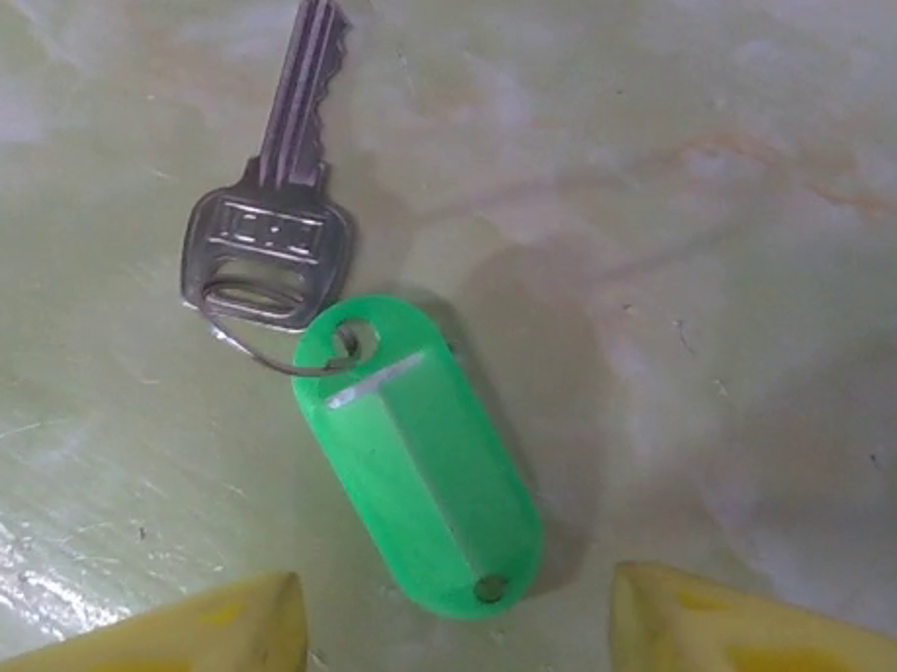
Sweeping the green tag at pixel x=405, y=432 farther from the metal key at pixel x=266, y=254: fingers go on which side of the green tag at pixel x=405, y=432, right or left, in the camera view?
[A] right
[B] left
[B] left
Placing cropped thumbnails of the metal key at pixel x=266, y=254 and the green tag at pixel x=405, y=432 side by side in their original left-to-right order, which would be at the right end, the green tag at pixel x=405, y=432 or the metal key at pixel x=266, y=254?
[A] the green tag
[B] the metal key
[A] the green tag
